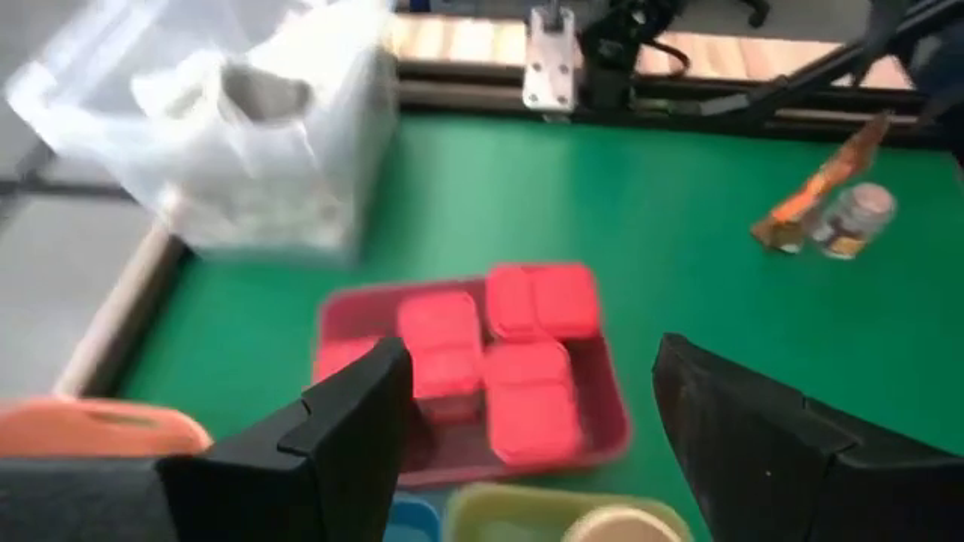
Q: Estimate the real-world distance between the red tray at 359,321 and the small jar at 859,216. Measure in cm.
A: Straight line: 40.0 cm.
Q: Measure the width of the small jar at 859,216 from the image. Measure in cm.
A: Something like 4.3 cm.
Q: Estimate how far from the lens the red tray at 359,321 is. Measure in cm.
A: Around 32.0 cm.
